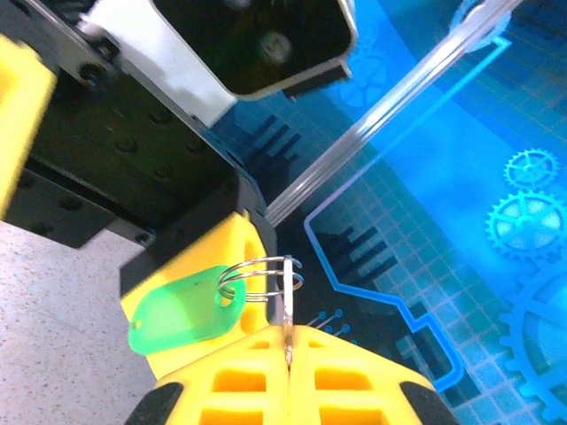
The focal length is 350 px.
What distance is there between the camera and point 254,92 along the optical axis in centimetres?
10.8

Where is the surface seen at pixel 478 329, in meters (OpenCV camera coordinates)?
(0.329, 0.193, 0.582)

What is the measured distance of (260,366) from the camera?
71 mm

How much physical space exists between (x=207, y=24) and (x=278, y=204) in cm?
87.3

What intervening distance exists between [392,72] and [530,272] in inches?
19.87

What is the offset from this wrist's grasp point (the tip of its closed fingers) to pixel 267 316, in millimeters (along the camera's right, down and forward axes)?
(-7, 1, 30)

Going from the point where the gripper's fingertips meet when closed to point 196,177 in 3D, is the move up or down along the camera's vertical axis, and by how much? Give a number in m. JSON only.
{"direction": "up", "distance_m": 0.049}

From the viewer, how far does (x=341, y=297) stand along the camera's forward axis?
0.774 meters

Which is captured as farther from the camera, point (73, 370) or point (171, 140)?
point (73, 370)

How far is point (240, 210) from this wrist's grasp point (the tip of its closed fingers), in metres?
0.051

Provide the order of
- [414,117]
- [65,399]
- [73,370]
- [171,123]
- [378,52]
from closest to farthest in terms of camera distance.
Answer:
[171,123] < [65,399] < [73,370] < [378,52] < [414,117]

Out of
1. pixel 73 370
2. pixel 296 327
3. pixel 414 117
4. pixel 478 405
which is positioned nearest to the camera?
pixel 296 327

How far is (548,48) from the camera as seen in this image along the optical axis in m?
0.664

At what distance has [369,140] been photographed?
871 millimetres

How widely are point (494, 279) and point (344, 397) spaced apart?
64.3 cm

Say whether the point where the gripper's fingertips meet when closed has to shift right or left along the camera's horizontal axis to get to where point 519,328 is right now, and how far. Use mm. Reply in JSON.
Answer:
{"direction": "right", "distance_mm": 372}

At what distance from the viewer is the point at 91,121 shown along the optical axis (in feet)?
0.331

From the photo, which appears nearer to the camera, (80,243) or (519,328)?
(80,243)

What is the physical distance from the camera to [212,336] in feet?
0.329

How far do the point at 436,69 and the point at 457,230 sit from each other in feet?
1.261

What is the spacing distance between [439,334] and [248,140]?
56.0 cm

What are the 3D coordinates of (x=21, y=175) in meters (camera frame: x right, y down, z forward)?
(-0.079, -0.012, 0.102)

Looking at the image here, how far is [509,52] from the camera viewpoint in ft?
2.327

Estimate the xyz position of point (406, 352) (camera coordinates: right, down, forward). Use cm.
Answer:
(22.7, 25.6, 64.4)

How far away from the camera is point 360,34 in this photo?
701 mm

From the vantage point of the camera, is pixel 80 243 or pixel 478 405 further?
pixel 478 405

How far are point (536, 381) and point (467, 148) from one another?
1.411 feet
